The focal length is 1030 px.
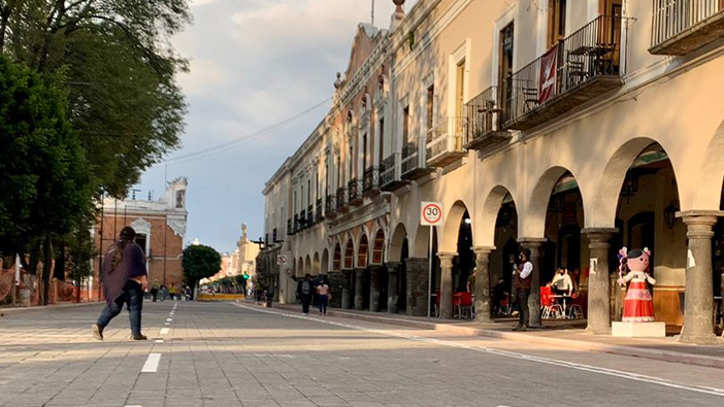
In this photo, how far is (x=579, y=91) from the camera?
19.0 metres

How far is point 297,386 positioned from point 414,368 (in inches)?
102

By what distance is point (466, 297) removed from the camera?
30.9 metres

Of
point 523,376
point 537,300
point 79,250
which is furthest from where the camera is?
point 79,250

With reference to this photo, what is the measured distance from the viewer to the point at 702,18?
15.3m

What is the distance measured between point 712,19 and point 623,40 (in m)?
4.44

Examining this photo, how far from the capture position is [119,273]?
1540 centimetres

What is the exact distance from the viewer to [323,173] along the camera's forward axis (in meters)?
58.7

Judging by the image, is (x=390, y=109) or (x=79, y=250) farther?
(x=79, y=250)

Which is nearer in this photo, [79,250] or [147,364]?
[147,364]

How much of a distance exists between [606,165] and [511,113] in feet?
18.0

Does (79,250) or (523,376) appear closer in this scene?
(523,376)

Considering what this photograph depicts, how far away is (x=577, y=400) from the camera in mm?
7935

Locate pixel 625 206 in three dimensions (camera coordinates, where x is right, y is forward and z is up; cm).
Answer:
(695, 2678, -8)

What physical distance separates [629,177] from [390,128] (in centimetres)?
1512

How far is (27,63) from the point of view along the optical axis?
126ft

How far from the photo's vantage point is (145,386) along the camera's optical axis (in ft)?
28.3

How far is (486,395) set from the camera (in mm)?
8252

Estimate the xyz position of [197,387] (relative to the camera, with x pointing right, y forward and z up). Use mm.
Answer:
(-1347, 8564, -1520)

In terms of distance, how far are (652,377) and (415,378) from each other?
8.53 ft

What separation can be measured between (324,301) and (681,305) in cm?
1624

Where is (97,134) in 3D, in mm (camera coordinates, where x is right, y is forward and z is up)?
(-9879, 39684, 2576)

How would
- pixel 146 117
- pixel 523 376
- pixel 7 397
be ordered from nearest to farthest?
pixel 7 397 < pixel 523 376 < pixel 146 117
